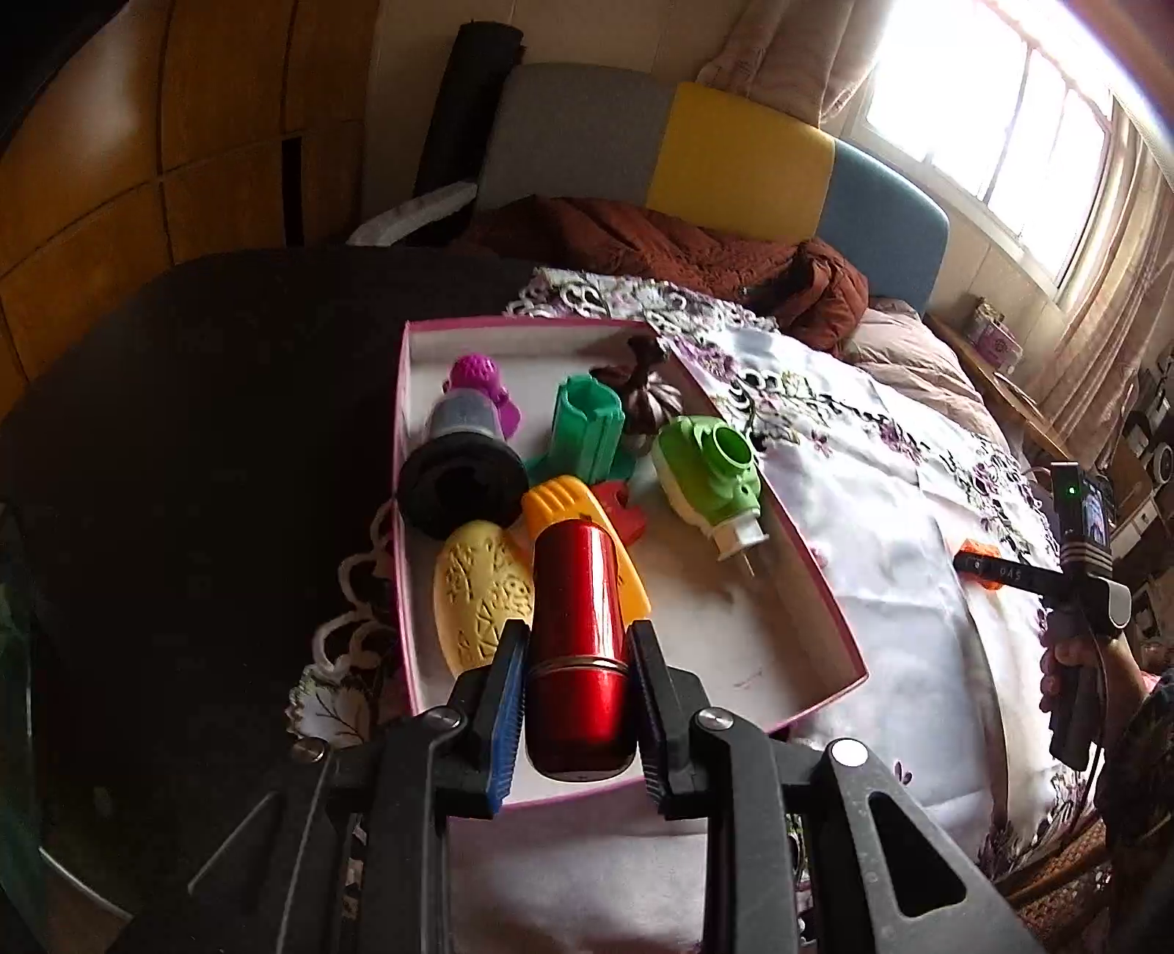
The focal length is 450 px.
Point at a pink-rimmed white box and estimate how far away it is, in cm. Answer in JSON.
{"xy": [808, 566], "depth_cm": 20.6}
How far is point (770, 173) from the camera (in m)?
0.705
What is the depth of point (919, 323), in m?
0.729
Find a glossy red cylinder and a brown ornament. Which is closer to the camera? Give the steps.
Glossy red cylinder: pixel (580, 588), depth ≈ 10.8 cm
Brown ornament: pixel (646, 390), depth ≈ 25.6 cm
Compare the depths: 10.8 < 25.6
Closer to the camera: glossy red cylinder
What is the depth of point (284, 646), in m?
0.164
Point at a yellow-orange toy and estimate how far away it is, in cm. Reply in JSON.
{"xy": [562, 500], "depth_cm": 18.4}
